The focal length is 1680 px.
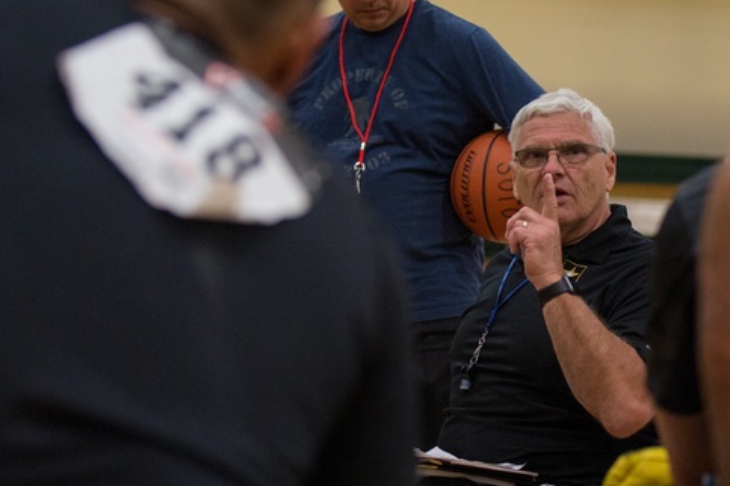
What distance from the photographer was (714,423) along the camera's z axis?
1.47 m

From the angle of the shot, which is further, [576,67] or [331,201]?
[576,67]

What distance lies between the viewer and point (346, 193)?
132cm

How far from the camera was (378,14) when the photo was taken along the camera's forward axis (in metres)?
4.03

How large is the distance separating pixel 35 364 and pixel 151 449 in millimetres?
100

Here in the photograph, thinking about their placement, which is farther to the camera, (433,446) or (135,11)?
(433,446)

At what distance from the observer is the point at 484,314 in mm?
3523

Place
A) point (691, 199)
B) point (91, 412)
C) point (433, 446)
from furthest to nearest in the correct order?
point (433, 446), point (691, 199), point (91, 412)

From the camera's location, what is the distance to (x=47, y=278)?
117cm

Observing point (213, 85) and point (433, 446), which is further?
point (433, 446)

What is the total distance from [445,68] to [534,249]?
0.85 meters

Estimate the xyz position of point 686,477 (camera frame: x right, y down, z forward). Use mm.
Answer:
(367, 268, 1895)

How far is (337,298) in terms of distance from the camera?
4.12 ft

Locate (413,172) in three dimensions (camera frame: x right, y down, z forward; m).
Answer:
(0.11, -0.16, 3.94)

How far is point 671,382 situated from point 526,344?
1.52 meters

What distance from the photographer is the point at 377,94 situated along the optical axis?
13.1 feet

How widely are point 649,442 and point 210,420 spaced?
2.07 metres

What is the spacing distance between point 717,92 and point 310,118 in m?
5.39

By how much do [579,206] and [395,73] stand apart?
2.47 ft

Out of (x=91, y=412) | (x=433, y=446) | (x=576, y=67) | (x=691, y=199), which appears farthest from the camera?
(x=576, y=67)

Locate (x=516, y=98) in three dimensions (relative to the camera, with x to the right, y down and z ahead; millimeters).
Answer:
(356, -339, 3945)

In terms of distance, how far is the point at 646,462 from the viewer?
6.86ft

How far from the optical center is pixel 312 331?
1.24 m
